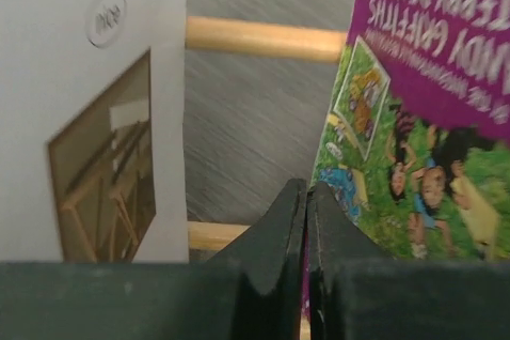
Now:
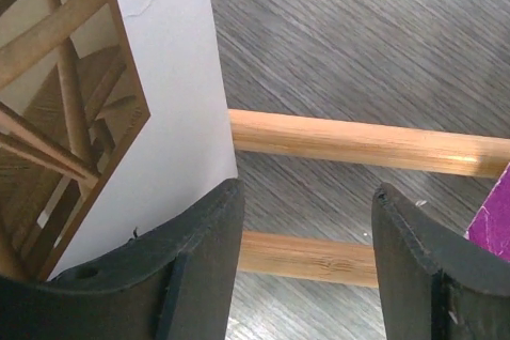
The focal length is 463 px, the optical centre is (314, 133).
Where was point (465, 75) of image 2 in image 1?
hidden
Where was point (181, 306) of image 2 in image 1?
on the gripper
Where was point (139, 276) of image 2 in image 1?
on the gripper
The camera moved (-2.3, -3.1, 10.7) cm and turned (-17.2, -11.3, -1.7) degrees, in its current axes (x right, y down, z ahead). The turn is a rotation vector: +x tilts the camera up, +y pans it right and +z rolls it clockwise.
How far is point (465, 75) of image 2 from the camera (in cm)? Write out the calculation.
Same point in image 1: hidden, so can't triangulate
Depth ≈ 20.7 cm
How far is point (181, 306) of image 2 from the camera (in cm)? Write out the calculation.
Same point in image 1: it moves with the camera, so can't triangulate
Depth ≈ 7.9 cm
